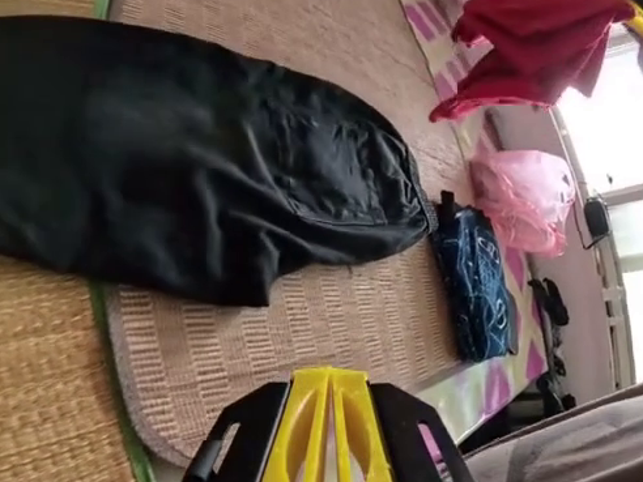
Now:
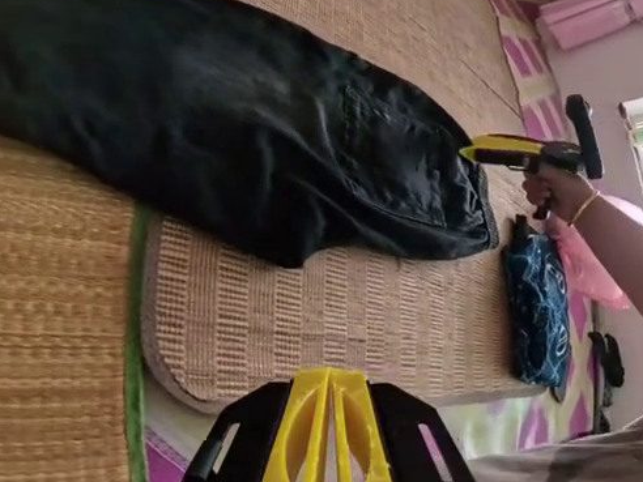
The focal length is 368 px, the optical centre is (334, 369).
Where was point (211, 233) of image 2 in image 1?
[172, 294]
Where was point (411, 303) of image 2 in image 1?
[367, 306]
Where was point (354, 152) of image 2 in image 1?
[290, 169]
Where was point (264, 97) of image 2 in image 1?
[189, 130]
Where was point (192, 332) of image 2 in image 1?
[177, 397]
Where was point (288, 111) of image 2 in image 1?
[217, 141]
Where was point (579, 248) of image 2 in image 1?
[509, 208]
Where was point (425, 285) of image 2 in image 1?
[376, 284]
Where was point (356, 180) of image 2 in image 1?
[297, 199]
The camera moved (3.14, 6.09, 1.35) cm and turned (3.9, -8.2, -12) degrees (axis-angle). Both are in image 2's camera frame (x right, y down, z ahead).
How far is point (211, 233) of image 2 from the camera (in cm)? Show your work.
Same point in image 1: (172, 294)
Lens distortion: too large to triangulate
Depth by eye: about 34.6 cm
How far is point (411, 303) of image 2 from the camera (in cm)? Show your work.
Same point in image 1: (367, 306)
Lens distortion: small
Corrected for the turn = (367, 306) rotated by (-3.9, 8.2, 12) degrees = (430, 344)
Parallax in y = 344 - 303 = 41 px
Pixels from centre = 344 - 369 = -25 px
Depth = (focal length * move down - pixels from centre * move ahead) / parallax = (368 * 6.09 - (-25) * 1.35) / 41 = (2241.12 - (-33.75)) / 41 = 2274.87 / 41 = 55.5 cm
